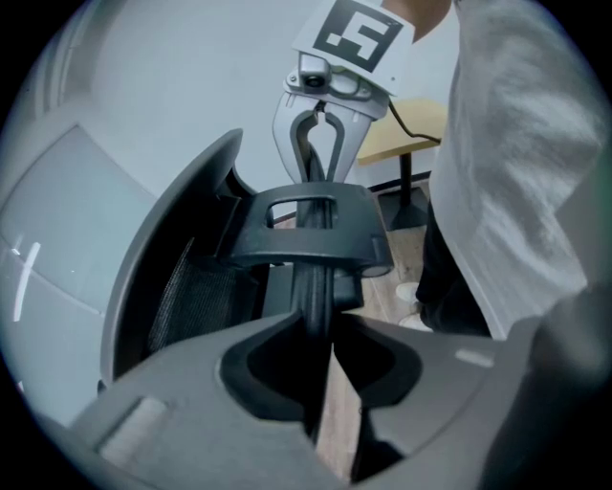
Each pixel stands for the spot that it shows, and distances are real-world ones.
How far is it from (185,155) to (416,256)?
2.00 meters

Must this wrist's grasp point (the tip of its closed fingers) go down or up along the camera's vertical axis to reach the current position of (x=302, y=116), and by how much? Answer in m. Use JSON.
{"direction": "up", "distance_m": 0.198}

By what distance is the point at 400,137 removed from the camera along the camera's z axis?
0.46m

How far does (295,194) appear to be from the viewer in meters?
0.11

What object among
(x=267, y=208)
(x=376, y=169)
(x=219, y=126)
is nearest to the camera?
(x=267, y=208)

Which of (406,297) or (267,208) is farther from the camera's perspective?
(406,297)

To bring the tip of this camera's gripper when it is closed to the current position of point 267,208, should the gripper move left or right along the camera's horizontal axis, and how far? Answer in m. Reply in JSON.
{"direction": "left", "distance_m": 0.041}

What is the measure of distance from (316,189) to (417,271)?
1131 mm

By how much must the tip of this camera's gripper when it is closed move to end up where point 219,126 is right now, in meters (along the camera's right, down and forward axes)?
(-0.652, -0.905, 0.667)

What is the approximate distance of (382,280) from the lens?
0.99 m

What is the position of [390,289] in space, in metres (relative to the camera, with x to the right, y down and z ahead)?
(0.596, 0.330, 0.937)

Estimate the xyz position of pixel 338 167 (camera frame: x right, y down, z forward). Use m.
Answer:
(0.035, -0.088, 0.151)

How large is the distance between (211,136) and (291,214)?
3.438 feet

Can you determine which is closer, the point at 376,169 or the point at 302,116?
the point at 302,116

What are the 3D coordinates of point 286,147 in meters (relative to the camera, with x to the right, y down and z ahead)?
(-0.024, -0.107, 0.142)

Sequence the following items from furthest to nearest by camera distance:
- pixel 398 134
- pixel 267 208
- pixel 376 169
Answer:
pixel 376 169, pixel 398 134, pixel 267 208

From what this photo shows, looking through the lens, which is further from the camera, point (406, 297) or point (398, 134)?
point (406, 297)

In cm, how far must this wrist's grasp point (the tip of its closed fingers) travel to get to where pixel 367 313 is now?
103.0

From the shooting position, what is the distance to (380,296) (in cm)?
95.3

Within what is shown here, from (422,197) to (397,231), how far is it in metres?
0.41

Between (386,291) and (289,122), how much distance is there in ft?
3.65

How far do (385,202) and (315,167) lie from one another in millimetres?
1333

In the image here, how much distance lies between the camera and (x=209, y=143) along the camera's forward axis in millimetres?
855

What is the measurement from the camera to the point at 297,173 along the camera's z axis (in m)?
0.15

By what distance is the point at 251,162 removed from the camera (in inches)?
42.81

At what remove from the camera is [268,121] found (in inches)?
32.39

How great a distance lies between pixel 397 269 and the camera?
0.97 metres
